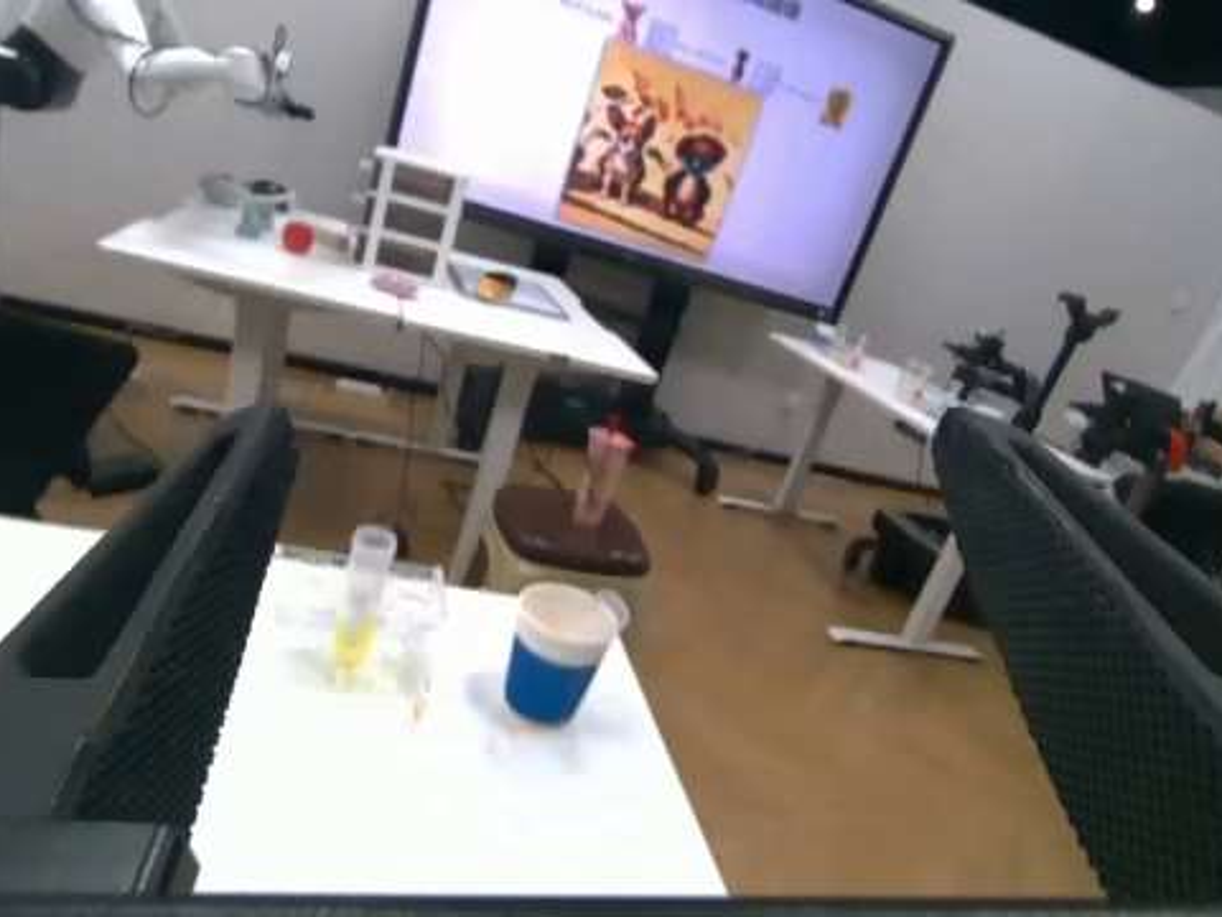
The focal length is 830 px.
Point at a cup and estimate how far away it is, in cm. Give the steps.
Location: (568, 625)
Edges: (554, 723), (577, 590)
Size in pixels = sqrt((577 - 554)^2 + (723 - 590)^2) = 135 px
Real size: about 10.1 cm
Depth = focal length * real size / size in pixels = 830 * 10.1 / 135 = 62.1 cm
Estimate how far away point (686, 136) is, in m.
3.02
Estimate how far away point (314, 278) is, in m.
1.82
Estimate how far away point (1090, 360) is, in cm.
399.6
